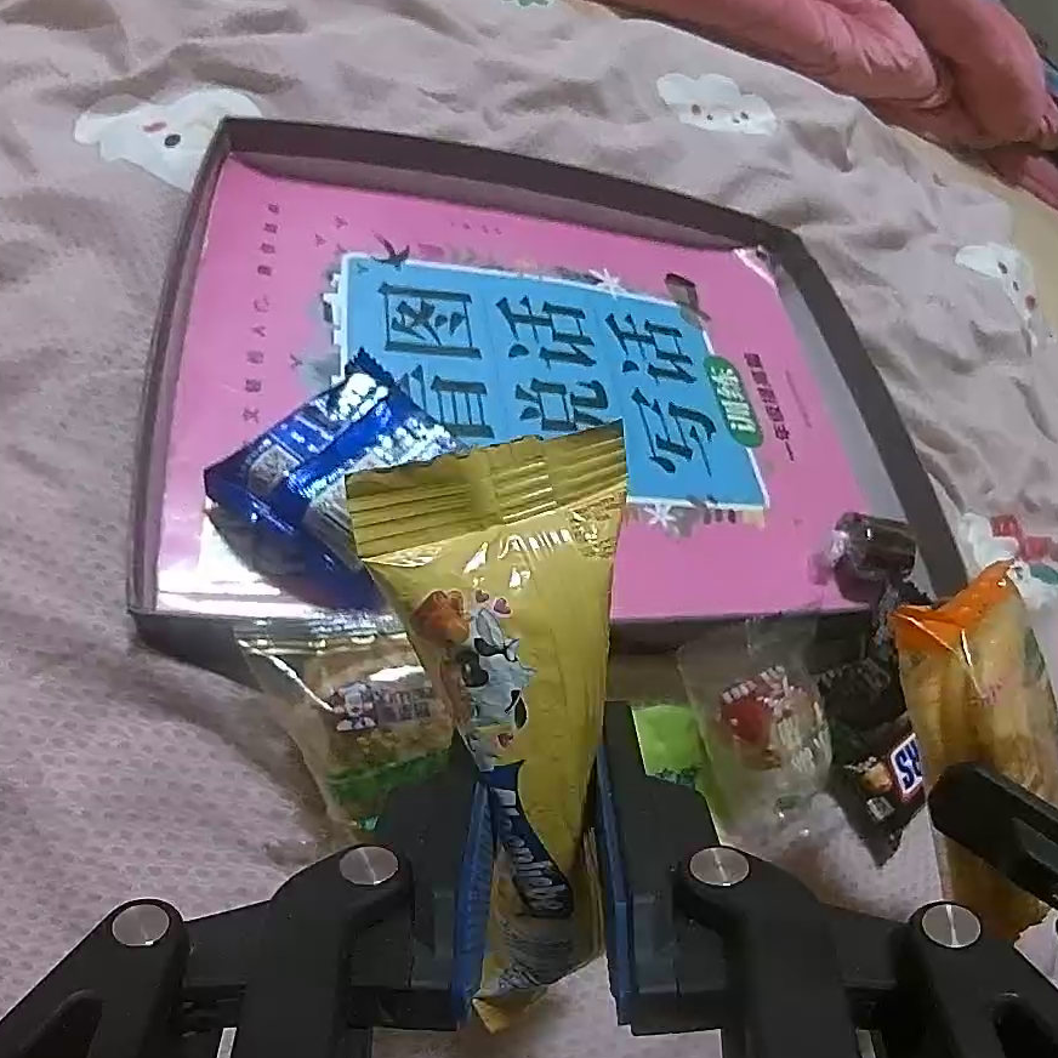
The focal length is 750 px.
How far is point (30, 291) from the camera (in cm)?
21.1
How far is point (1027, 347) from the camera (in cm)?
45.1
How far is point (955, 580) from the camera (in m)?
0.28
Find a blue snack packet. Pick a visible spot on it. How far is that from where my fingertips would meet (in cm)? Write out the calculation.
Where the fingertips would meet: pixel (550, 722), depth ~ 13.1 cm
Blue snack packet: pixel (274, 493), depth ~ 19.3 cm
Ahead = object depth - fingertip depth = 19.3 - 13.1 = 6.2 cm
Right of the fingertips ~ -7.5 cm
Down from the fingertips ~ -4.4 cm
Total distance = sqrt(ahead**2 + right**2 + down**2) = sqrt(6.2**2 + (-7.5)**2 + (-4.4)**2) = 10.7 cm
